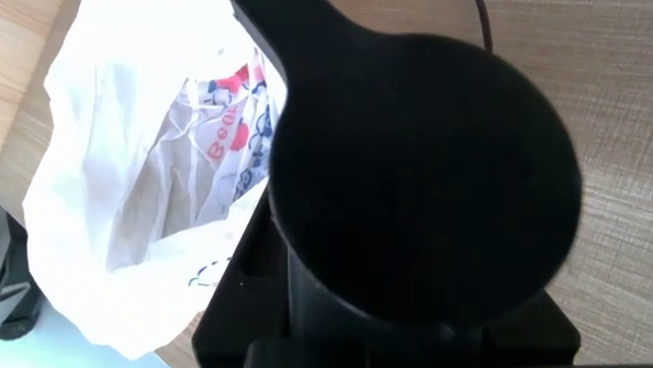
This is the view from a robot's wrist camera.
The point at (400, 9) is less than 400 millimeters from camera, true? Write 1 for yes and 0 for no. 1
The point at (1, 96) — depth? Around 516 millimeters.
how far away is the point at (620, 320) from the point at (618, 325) It's about 3 millimeters.
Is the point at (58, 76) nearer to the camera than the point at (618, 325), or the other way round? Closer: the point at (618, 325)
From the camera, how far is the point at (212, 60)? The point at (212, 60) sits about 313 millimeters away.
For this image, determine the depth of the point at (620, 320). Depth: 179 millimeters.
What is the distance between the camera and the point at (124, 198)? Estimated at 361 millimeters.
